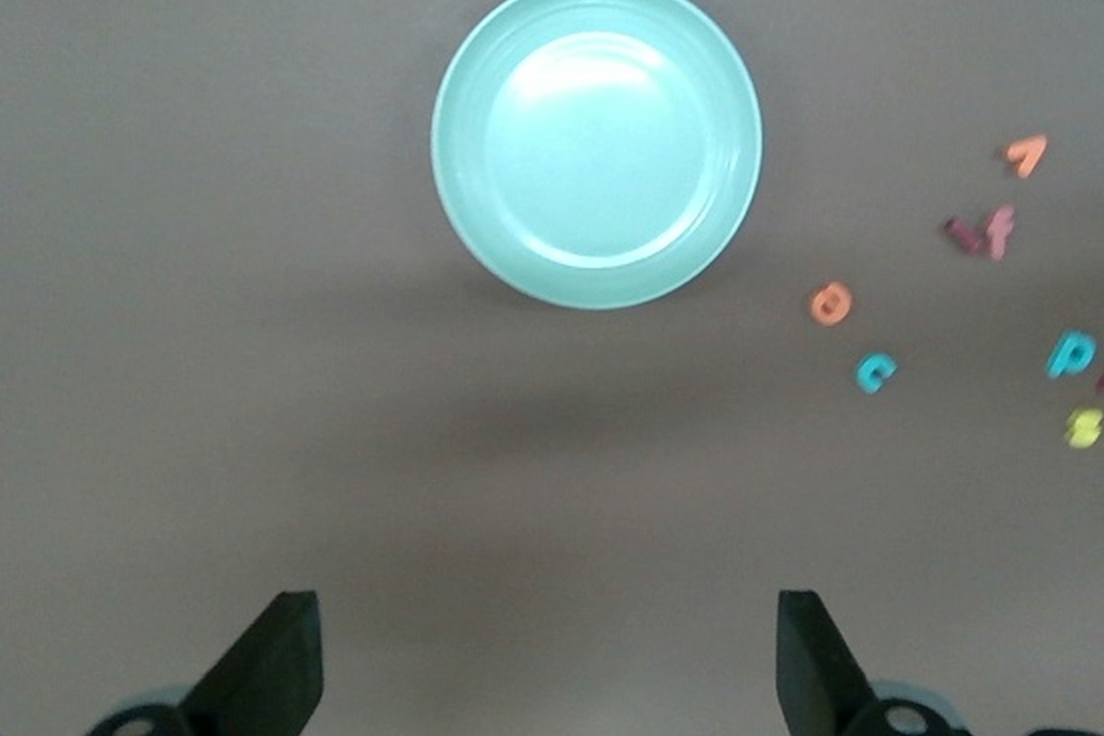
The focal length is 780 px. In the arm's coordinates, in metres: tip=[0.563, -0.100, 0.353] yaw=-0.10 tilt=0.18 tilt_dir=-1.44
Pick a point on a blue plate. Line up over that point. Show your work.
Blue plate: at (601, 131)
Going straight down, the gripper lands at: (560, 273)
Offset right in the picture ≈ 0.027 m
Offset up in the picture ≈ 0.087 m
Picture right, in the arm's axes = (cos(yaw), sin(yaw)) = (cos(-0.10), sin(-0.10)) = (0.995, -0.100)
Picture up, in the arm's axes = (-sin(yaw), cos(yaw)) = (0.100, 0.995)
Move = offset right × picture right + offset up × picture up = 0.027 × (0.995, -0.100) + 0.087 × (0.100, 0.995) = (0.036, 0.084) m
Target = tip + move = (0.563, -0.100) + (0.036, 0.084) = (0.599, -0.016) m
Distance to move = √(0.036² + 0.084²) = 0.091 m
Lined up already (within 0.02 m)? 0.091 ≥ 0.02, so no
